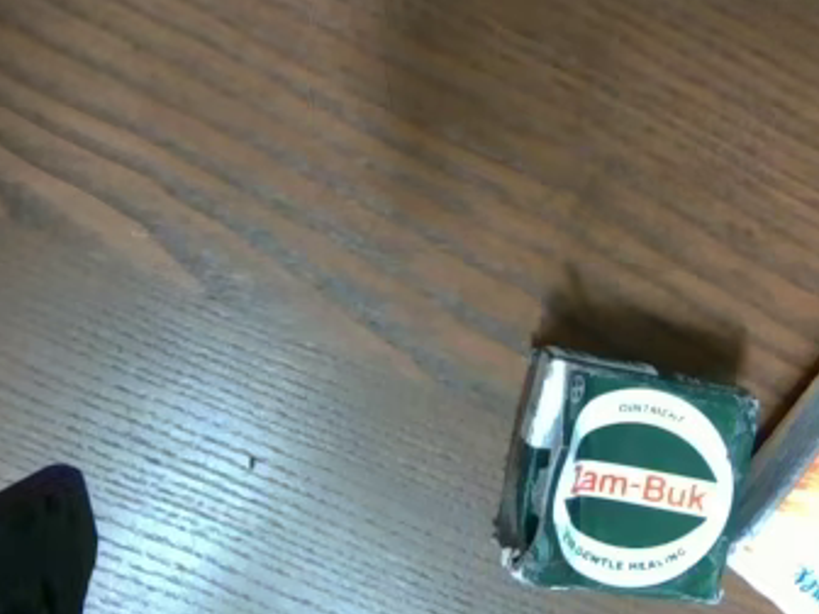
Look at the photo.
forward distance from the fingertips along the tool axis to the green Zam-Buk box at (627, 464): 94 millimeters
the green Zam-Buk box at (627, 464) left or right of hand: right
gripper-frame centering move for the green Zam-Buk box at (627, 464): right by 44 millimeters, down by 78 millimeters
